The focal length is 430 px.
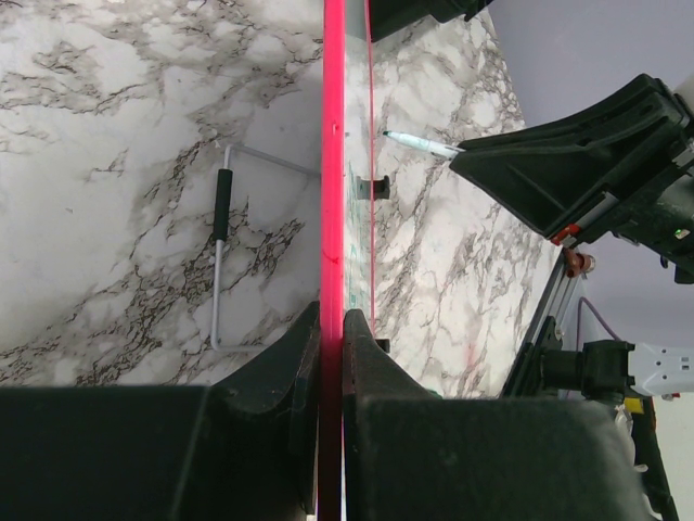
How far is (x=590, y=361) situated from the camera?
62.0 centimetres

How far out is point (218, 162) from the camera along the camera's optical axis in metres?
0.312

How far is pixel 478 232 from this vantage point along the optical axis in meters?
0.595

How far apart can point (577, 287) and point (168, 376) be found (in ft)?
2.755

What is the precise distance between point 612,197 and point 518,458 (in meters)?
0.274

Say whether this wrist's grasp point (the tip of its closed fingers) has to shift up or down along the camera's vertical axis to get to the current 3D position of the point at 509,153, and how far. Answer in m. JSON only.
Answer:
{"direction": "up", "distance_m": 0.091}

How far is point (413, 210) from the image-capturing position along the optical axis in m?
0.487

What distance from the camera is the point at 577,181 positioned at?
263 millimetres

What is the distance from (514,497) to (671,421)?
4.709 feet

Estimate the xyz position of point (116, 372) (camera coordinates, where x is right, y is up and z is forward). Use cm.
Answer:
(-14.0, -6.4, 25.2)

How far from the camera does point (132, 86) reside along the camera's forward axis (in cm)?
27.3

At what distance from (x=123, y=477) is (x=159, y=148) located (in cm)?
29.0

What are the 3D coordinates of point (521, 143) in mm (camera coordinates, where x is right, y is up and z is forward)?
(110, 78, 271)

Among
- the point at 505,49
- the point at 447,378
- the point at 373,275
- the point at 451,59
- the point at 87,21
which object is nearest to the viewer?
the point at 87,21

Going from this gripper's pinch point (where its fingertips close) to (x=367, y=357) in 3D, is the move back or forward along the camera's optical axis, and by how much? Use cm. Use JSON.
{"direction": "back", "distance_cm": 5.2}

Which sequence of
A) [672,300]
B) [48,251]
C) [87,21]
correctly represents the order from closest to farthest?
[48,251] → [87,21] → [672,300]

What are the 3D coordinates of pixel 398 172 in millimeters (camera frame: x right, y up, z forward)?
(54, 104, 472)

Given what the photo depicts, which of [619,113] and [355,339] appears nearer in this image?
[355,339]

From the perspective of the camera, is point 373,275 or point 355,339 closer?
point 355,339

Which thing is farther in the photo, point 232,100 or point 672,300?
point 672,300

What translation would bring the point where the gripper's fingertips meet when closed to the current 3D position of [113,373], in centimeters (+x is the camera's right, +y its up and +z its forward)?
(-13.5, -4.6, 10.2)

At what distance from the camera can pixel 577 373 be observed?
25.27 inches

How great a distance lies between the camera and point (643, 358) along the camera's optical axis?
1.867 ft

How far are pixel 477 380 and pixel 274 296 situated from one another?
342mm

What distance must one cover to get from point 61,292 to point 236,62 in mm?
211

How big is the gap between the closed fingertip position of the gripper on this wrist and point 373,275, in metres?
0.276

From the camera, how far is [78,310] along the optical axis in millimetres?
241
